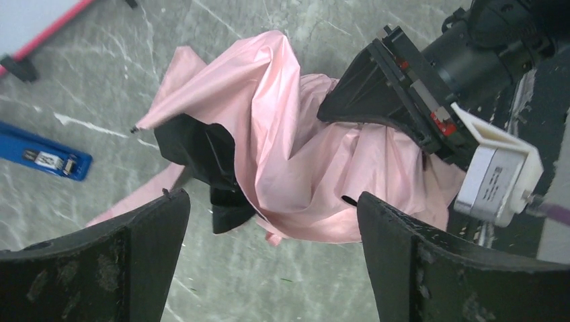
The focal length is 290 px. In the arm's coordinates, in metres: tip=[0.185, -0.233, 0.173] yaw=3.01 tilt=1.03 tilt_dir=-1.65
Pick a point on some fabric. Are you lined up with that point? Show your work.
Fabric: pixel (309, 162)
Going straight down, the gripper lands at: (282, 199)
Gap right in the picture ~ 0.019 m
Gap up in the picture ~ 0.028 m
Picture right, in the arm's axes = (cos(yaw), sin(yaw)) = (cos(3.01), sin(3.01)) = (-0.991, 0.131)
Picture up, in the arm's axes = (-sin(yaw), cos(yaw)) = (-0.131, -0.991)
Move = gap right * picture right + gap up * picture up = 0.019 * (-0.991, 0.131) + 0.028 * (-0.131, -0.991) = (-0.022, -0.025) m
Goal = tip + move = (0.185, -0.233) + (-0.022, -0.025) = (0.163, -0.258) m
Length of the move = sqrt((-0.022)**2 + (-0.025)**2) = 0.033 m
Lined up (within 0.02 m)? 0.033 >= 0.02, so no
